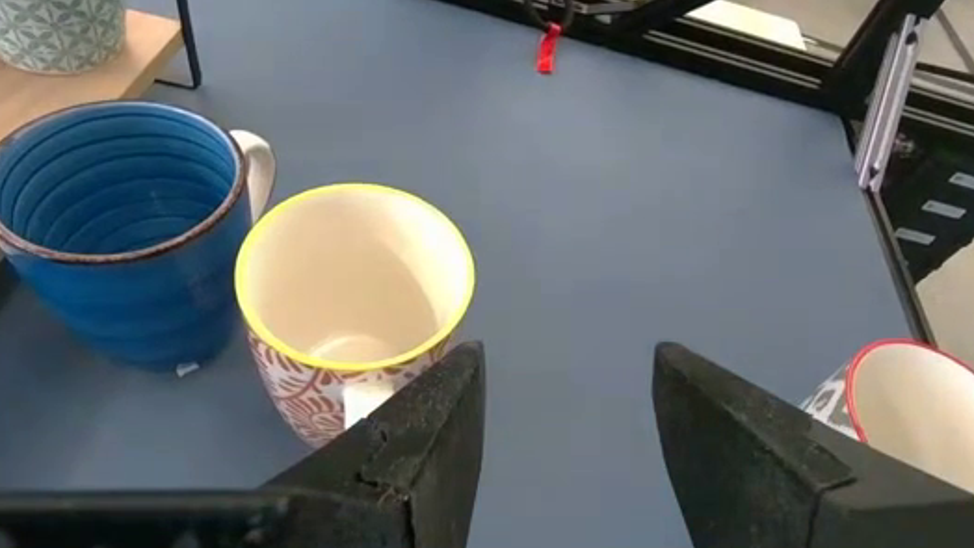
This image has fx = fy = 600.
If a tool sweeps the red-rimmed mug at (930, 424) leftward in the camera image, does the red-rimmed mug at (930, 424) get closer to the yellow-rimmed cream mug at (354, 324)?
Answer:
yes
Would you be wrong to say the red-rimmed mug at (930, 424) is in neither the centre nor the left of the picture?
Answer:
no
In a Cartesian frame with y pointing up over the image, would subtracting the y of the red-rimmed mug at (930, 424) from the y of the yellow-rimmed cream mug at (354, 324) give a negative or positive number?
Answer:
positive
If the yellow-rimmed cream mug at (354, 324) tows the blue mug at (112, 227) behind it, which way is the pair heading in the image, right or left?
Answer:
right
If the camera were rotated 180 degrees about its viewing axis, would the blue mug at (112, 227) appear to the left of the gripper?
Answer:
no
